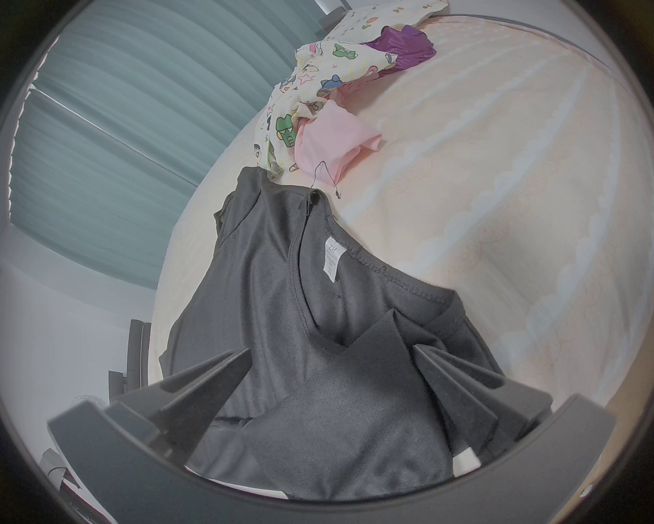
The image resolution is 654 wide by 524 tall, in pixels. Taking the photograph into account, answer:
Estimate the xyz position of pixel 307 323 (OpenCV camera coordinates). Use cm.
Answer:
(-1.5, 4.9, 13.5)

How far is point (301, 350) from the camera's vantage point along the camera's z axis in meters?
0.131

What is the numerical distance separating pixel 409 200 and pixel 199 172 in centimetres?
164.1

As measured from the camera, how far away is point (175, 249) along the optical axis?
26.35 inches

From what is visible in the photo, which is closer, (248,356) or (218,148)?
(248,356)

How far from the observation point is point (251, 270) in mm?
200

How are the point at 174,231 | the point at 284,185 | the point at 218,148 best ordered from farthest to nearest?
the point at 218,148 → the point at 174,231 → the point at 284,185

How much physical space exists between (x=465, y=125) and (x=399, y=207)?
0.120 m

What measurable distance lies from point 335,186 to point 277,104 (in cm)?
16.3

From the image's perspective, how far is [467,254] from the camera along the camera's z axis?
0.094m

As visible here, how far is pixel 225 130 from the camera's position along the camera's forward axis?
1.006 metres

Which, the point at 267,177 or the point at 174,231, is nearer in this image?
the point at 267,177

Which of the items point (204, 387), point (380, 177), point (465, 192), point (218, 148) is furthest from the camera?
point (218, 148)

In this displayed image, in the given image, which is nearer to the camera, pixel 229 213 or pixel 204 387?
pixel 204 387

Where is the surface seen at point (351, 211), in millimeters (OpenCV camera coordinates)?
(22, -46, 159)

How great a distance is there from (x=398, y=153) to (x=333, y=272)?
132 mm

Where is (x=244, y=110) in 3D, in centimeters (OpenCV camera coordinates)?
(-59.6, -109.0, 95.7)

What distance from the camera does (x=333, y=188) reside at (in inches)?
7.19

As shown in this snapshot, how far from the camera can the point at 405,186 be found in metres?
0.134

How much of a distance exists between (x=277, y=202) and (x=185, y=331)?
0.326 metres

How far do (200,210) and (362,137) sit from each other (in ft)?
2.201

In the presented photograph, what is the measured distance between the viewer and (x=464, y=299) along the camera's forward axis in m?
0.087

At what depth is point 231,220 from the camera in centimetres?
27.4
